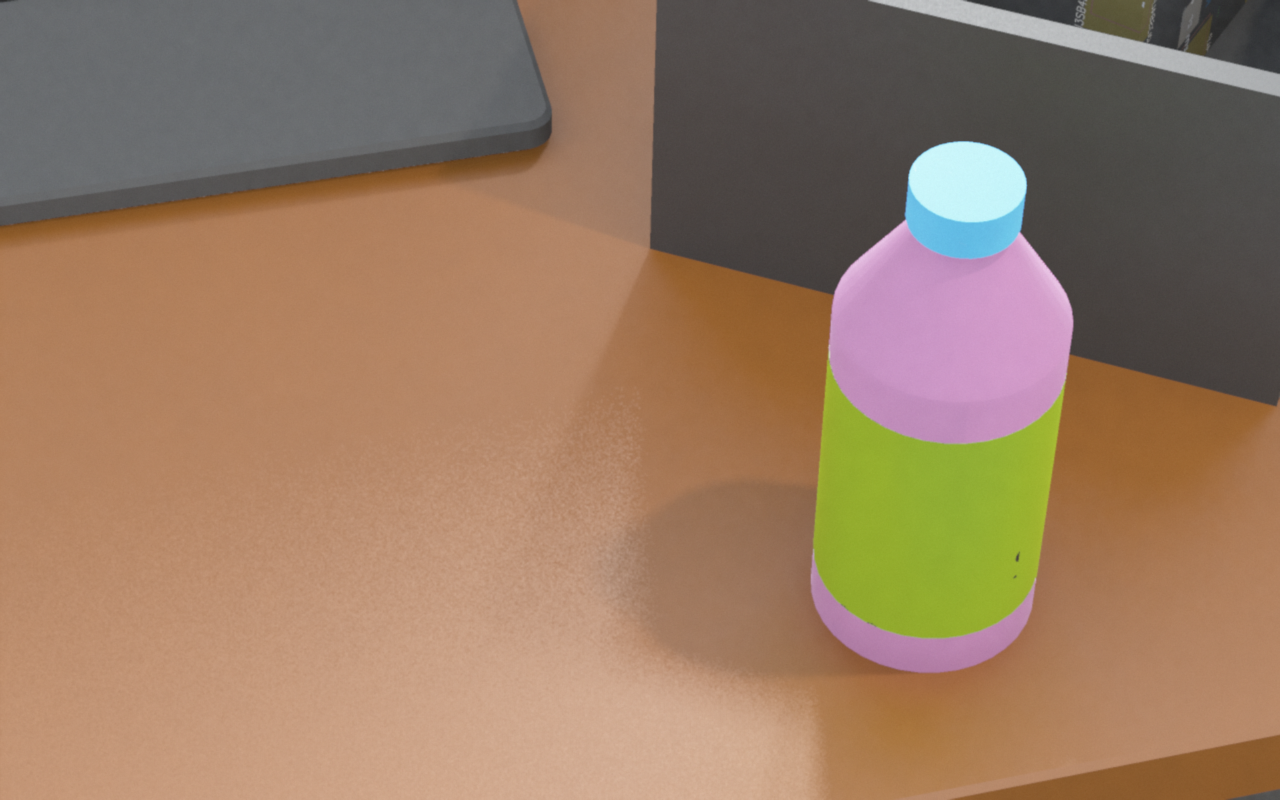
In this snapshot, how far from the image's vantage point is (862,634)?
1.03 m

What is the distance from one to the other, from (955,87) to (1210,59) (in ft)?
0.25

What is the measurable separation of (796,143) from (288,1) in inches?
8.09

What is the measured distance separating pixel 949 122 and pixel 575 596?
6.95 inches

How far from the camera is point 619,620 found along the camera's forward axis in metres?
1.04

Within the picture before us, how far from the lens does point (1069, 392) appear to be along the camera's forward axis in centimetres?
110.8

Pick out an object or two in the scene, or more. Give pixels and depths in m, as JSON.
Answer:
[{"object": "bottle", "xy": [940, 423], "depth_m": 0.958}]

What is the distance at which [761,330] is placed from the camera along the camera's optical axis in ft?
3.69

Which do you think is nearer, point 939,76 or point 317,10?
point 939,76

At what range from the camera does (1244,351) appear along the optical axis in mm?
1094

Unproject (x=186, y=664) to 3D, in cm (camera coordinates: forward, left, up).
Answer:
(102.9, 12.7, -7.4)

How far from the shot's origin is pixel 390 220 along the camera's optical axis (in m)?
1.15

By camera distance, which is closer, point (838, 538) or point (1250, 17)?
point (838, 538)

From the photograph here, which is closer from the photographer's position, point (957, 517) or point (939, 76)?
point (957, 517)

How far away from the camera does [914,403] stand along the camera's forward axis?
95.5cm

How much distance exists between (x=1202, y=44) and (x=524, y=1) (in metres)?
0.23

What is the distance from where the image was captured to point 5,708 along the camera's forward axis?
1.02m

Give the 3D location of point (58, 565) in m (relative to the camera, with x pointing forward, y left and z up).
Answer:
(1.053, 0.167, -0.048)
